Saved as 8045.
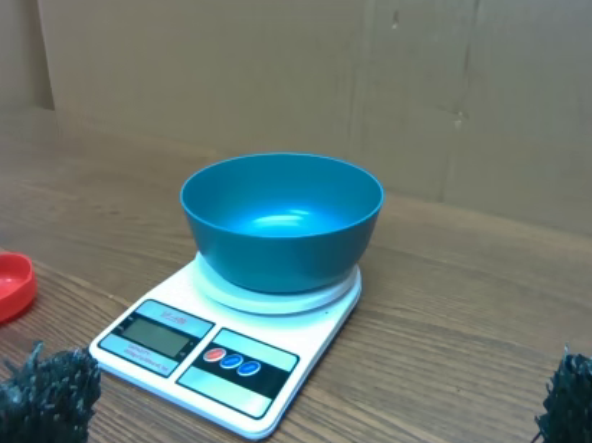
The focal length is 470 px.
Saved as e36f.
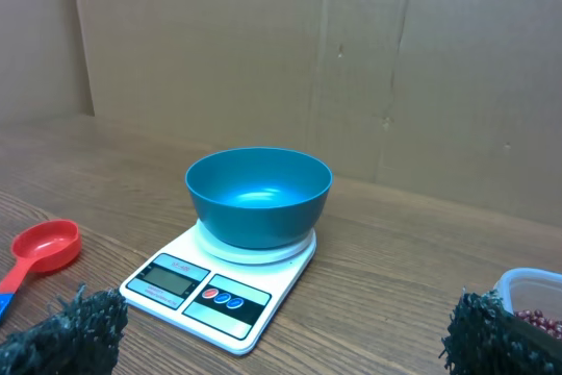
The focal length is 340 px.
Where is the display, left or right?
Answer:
left
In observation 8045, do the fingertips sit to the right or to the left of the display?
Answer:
right
